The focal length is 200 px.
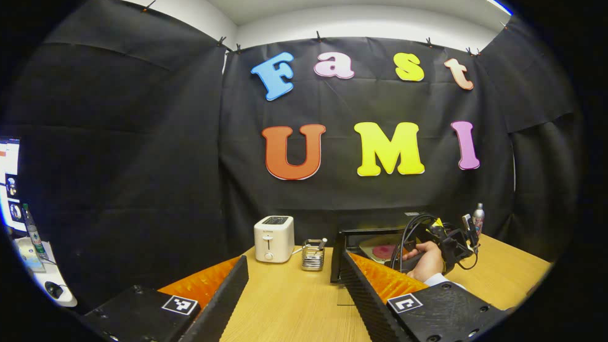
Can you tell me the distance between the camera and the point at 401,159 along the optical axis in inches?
32.14

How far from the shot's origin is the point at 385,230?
16.61 inches

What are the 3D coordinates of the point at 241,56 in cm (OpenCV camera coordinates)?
(-37.3, -80.0, 97.1)

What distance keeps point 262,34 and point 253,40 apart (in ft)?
0.40

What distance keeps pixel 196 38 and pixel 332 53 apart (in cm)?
78.3

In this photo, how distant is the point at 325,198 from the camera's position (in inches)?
33.43

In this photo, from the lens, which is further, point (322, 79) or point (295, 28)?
point (295, 28)

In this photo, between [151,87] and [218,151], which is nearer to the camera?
[151,87]

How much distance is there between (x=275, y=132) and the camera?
92.0 centimetres

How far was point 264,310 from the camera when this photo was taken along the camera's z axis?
319mm

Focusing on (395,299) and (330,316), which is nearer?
(395,299)

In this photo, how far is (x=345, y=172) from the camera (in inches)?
33.55

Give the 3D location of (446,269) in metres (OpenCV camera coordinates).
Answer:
(0.251, 0.190, 0.231)

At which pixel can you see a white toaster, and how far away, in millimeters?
(274,238), 580 millimeters

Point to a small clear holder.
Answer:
(312, 253)

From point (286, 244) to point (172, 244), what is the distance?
49.6cm

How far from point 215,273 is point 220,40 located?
52.07 inches

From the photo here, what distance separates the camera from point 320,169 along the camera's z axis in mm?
870

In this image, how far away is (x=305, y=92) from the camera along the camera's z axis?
36.48 inches
